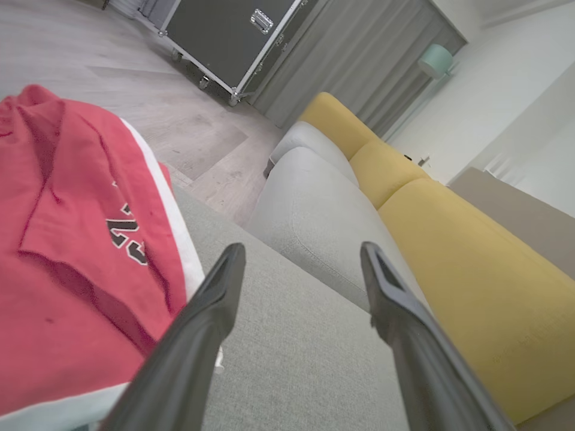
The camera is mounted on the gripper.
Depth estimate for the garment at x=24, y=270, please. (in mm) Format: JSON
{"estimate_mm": 126}
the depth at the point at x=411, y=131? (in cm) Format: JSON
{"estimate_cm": 285.8}
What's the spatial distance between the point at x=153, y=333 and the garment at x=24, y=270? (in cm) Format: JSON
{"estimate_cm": 6.4}
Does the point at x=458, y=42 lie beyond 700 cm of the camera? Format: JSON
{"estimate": false}
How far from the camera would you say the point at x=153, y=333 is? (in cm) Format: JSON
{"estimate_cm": 15.4}
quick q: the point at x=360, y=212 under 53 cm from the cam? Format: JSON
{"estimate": false}
